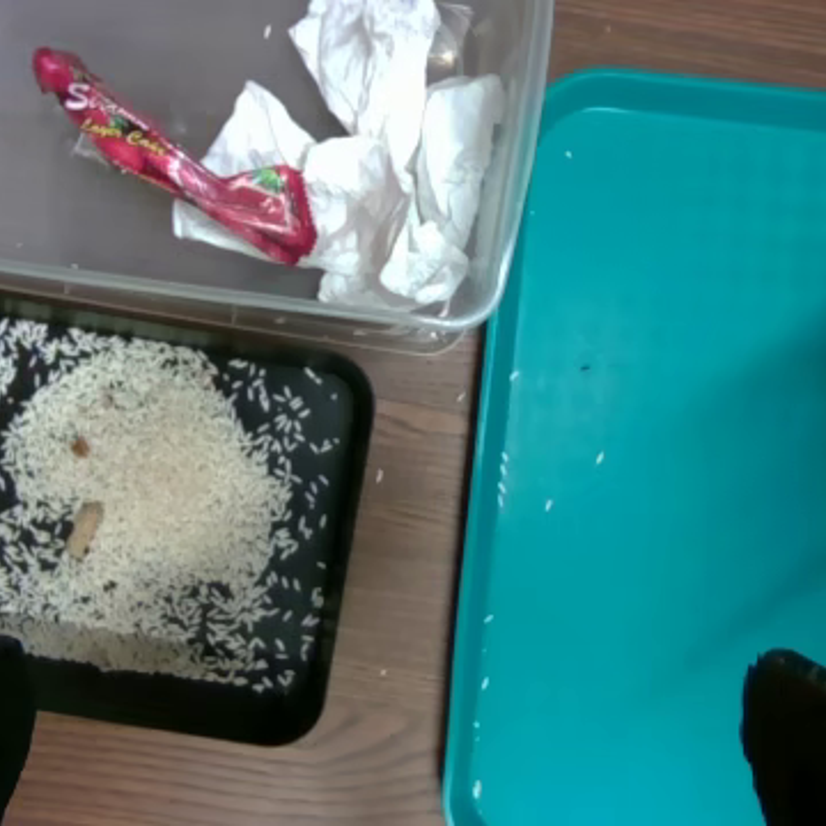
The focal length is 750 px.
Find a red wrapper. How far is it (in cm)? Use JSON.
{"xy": [255, 203], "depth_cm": 34.2}
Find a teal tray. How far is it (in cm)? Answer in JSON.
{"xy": [723, 460], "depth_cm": 38.5}
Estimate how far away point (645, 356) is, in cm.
38.3
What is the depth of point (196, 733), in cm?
37.8
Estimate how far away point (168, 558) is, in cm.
37.7
